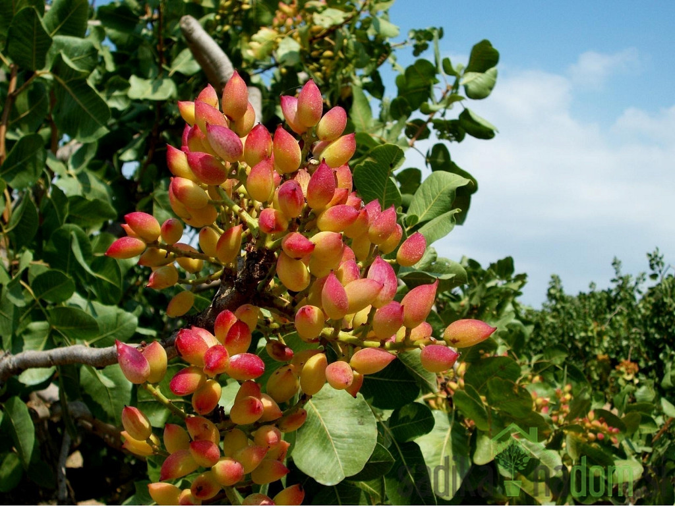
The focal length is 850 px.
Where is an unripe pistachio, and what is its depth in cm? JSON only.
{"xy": [467, 333], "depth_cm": 38.4}
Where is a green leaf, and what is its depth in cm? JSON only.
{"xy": [335, 437], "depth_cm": 44.8}
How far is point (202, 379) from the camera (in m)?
0.376
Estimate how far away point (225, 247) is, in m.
0.383
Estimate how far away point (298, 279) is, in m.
0.373
